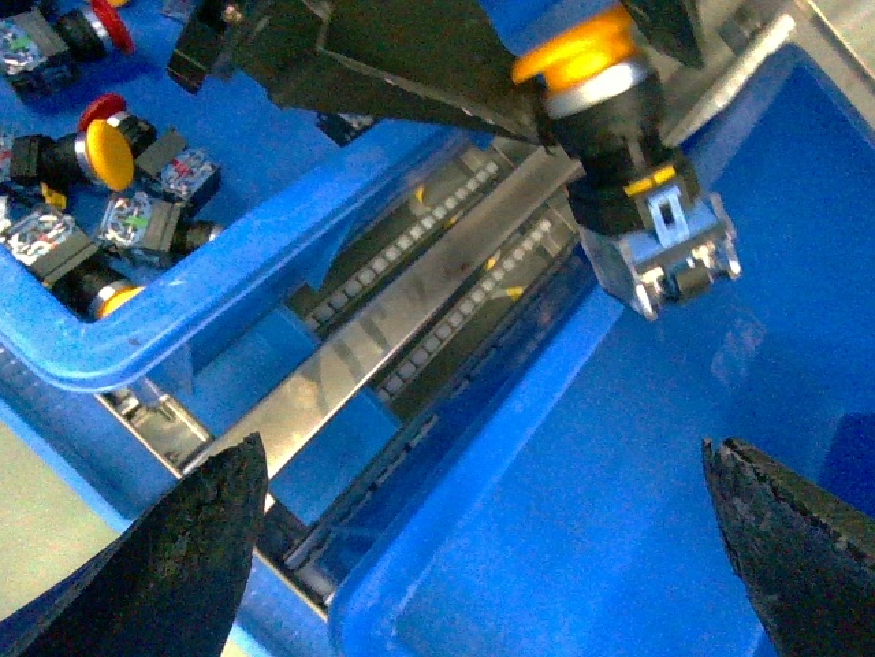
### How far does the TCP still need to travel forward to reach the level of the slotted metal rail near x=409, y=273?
27.6cm or so.

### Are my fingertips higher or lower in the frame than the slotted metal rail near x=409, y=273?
The fingertips are lower in the frame.

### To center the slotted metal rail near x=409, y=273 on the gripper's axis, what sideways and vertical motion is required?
It's 2.9cm left and 8.4cm down.

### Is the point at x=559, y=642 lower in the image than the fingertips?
Yes.

